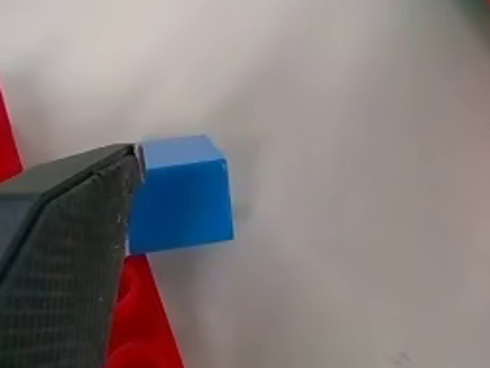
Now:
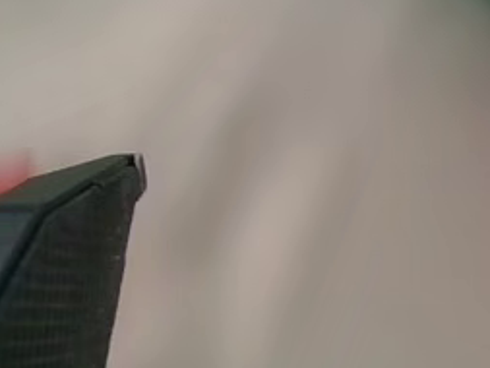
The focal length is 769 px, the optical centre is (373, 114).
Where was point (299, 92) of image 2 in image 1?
[260, 43]
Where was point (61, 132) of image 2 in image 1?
[27, 51]
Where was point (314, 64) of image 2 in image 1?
[277, 21]
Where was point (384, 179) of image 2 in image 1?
[330, 127]
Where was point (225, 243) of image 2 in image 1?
hidden
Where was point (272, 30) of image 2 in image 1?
out of view
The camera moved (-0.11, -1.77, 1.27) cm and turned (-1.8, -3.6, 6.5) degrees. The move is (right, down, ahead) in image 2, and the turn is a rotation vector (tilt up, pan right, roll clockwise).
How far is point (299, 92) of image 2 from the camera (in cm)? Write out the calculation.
Same point in image 1: (260, 43)
Lens distortion: small
Without the rotation = (260, 43) rotated by (1.8, 3.6, -6.5) degrees = (300, 30)
Shift in y = 30 - 92 = -62 px
Pixels from centre = 30 - 114 = -84 px
Depth = (focal length · move down - pixels from centre · move ahead) / shift = (769 · (-1.77) - (-84) · 1.27) / (-62) = (-1361.13 - (-106.68)) / (-62) = -1254.45 / (-62) = 20.2 cm
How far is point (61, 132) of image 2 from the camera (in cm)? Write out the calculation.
Same point in image 1: (27, 51)
Lens distortion: small
Without the rotation = (27, 51) rotated by (1.8, 3.6, -6.5) degrees = (77, 65)
Shift in y = 65 - 132 = -67 px
Pixels from centre = 65 - 114 = -49 px
Depth = (focal length · move down - pixels from centre · move ahead) / shift = (769 · (-1.77) - (-49) · 1.27) / (-67) = (-1361.13 - (-62.23)) / (-67) = -1298.9 / (-67) = 19.4 cm
